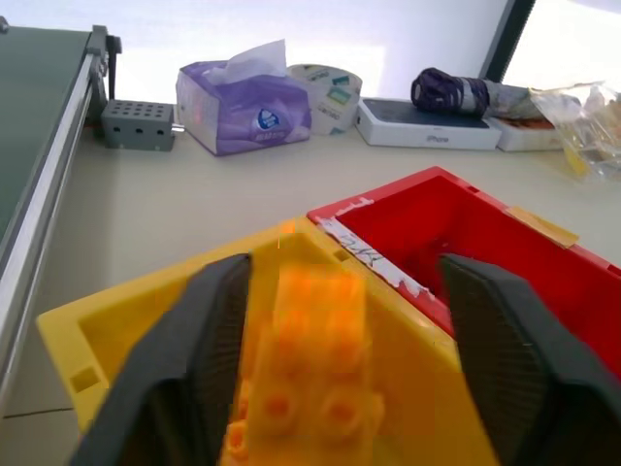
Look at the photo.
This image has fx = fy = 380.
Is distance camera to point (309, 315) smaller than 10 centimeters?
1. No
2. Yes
1
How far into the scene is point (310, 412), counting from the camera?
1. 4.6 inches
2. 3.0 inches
1
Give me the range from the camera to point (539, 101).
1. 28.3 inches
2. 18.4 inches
2
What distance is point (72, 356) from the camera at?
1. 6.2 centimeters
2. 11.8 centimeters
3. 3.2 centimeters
2
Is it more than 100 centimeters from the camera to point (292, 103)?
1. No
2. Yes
1
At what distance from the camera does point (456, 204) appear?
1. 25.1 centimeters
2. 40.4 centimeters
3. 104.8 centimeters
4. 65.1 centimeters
1
